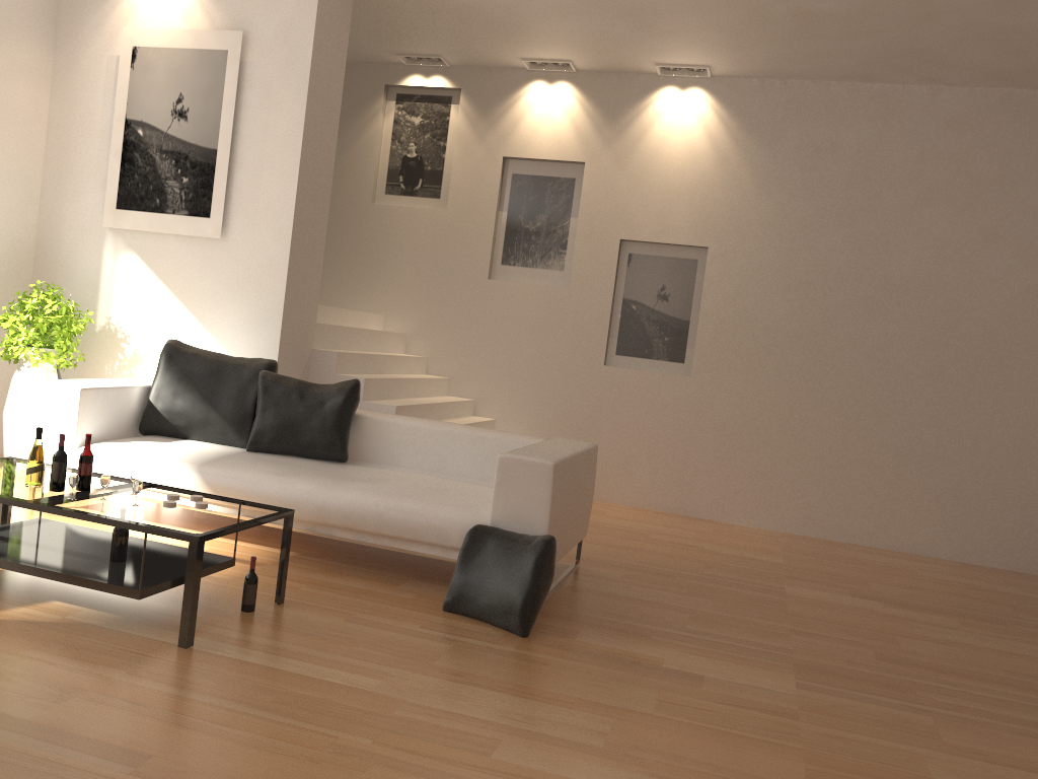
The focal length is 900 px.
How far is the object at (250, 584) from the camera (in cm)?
386.8
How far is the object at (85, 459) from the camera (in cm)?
387.7
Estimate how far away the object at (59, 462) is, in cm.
380.1
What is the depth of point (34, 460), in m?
3.790
